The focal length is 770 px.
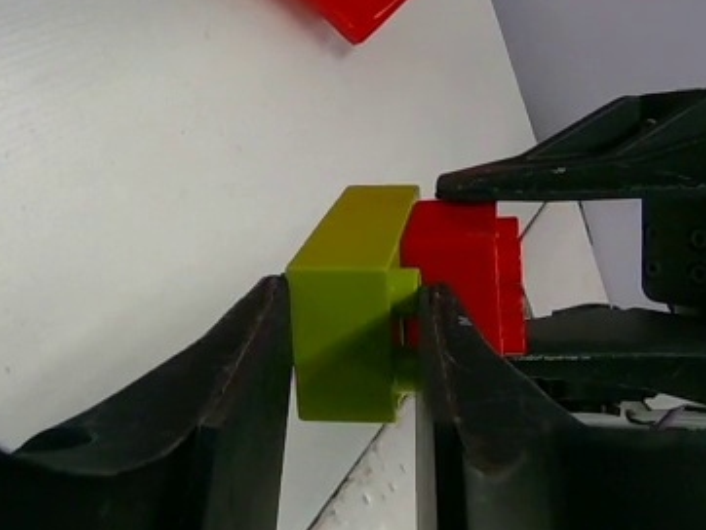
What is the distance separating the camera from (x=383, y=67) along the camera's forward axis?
577 mm

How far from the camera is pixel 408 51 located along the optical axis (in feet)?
1.993

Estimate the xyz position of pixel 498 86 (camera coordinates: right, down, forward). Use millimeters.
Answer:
(142, -175, 733)

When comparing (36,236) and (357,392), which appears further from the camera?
(36,236)

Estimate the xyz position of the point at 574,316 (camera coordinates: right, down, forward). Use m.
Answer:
(0.059, 0.014, 0.202)

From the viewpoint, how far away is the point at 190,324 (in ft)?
1.354

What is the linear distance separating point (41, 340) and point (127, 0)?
17.9 cm

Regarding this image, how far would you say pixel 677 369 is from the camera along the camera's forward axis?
0.165 m

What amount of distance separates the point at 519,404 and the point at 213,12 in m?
0.402

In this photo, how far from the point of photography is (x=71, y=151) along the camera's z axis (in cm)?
36.3

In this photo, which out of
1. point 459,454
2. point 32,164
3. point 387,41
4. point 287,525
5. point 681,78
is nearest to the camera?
point 459,454

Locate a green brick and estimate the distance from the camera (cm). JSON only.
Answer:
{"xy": [350, 287], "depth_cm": 13.6}

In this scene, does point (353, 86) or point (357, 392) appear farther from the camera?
point (353, 86)

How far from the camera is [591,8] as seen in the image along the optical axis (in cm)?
74.0

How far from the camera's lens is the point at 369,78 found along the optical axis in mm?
561

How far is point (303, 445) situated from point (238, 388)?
0.394m

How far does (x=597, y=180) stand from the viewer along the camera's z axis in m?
0.162

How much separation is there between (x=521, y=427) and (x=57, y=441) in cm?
4.6
